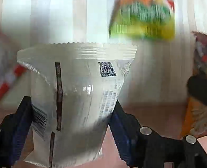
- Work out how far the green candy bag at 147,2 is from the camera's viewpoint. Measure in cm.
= 13.6
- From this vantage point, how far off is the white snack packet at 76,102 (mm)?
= 89
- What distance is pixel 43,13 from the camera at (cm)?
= 11.9
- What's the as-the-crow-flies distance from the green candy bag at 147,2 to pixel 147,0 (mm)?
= 2
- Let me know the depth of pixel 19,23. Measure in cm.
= 11.3
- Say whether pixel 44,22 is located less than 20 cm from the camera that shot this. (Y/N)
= Y
